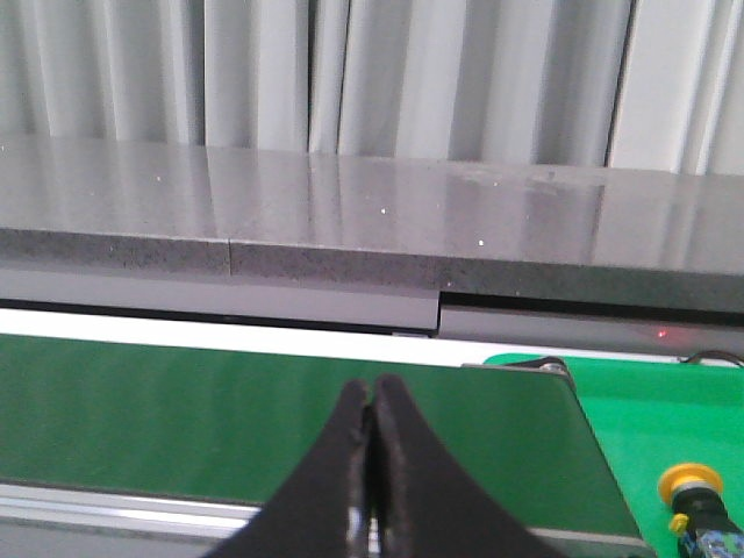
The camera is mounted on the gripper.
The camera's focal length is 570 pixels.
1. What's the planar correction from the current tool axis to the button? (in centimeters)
The offset is 18.2 centimeters to the right and 19.4 centimeters down.
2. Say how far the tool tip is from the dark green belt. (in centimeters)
It's 25.7 centimeters.
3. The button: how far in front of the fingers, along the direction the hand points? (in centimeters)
Something like 17.2 centimeters.
